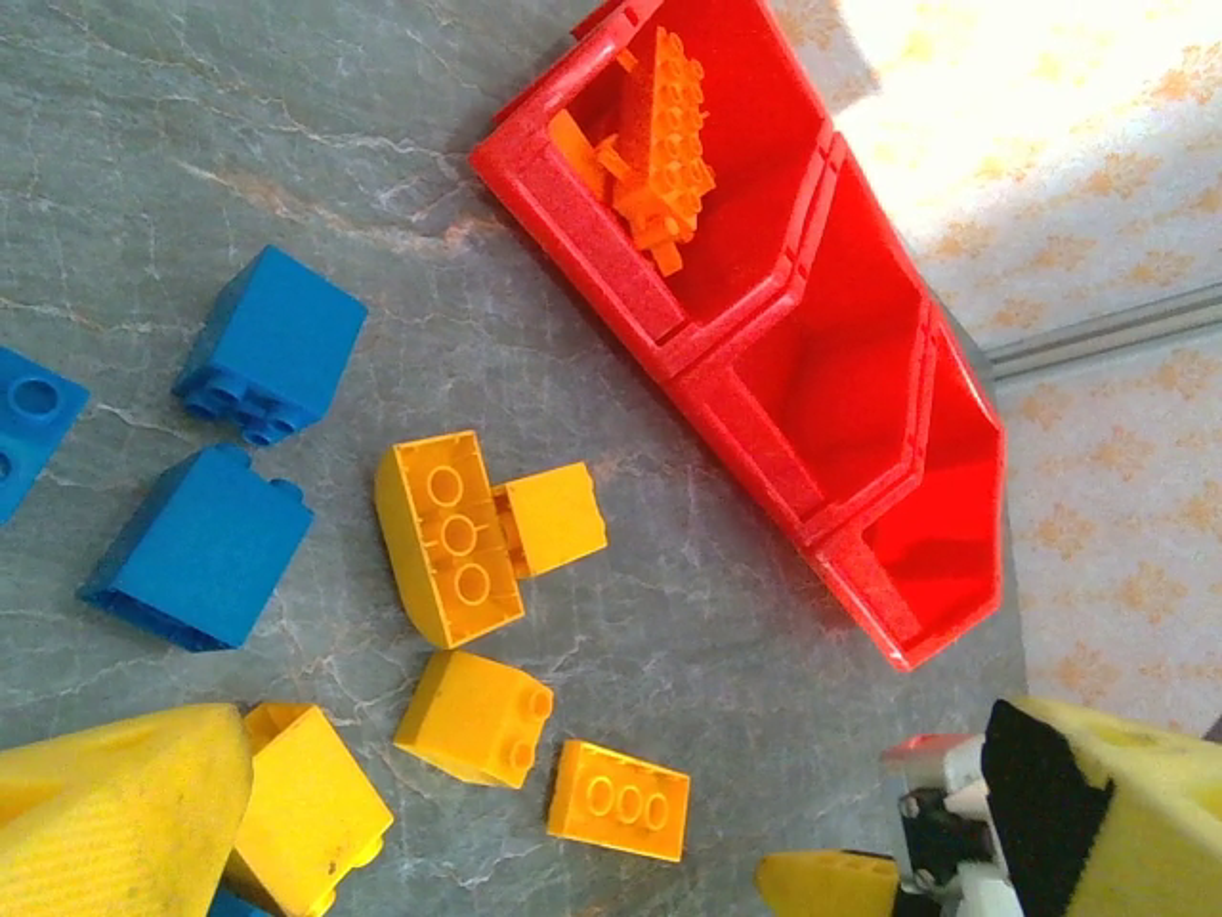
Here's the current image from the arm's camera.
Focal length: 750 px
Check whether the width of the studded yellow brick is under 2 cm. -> nope
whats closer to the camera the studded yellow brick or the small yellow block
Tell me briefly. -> Looks like the small yellow block.
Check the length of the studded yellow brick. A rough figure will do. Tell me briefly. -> Maybe 6 cm.
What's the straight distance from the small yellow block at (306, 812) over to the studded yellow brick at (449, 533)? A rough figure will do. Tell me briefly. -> Somewhere around 9 cm.
